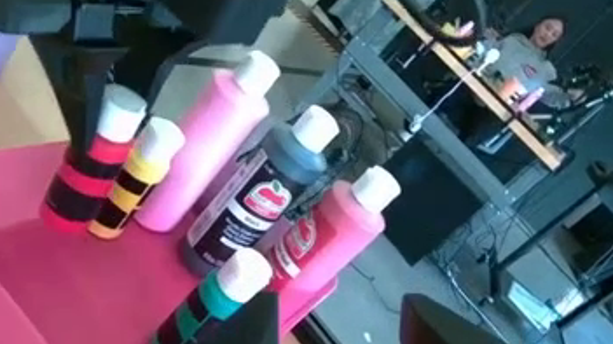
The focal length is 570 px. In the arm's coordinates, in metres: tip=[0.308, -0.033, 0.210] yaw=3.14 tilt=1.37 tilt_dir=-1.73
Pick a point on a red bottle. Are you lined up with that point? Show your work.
Red bottle: pixel (91, 165)
Going straight down, the gripper lands: below the picture
Error right in the picture: about -0.053 m
Error up in the picture: about 0.212 m
Picture right, in the arm's axes = (cos(yaw), sin(yaw)) = (cos(3.14), sin(3.14)) = (-1.000, 0.002)
Picture up, in the arm's axes = (-sin(yaw), cos(yaw)) = (-0.002, -1.000)
Move = error right * picture right + error up * picture up = -0.053 * (-1.000, 0.002) + 0.212 * (-0.002, -1.000) = (0.053, -0.212) m
Goal = tip + move = (0.308, -0.033) + (0.053, -0.212) = (0.361, -0.245) m
Distance to move = sqrt(0.053^2 + (-0.212)^2) = 0.219 m
Lined up (within 0.02 m)? 0.219 >= 0.02, so no
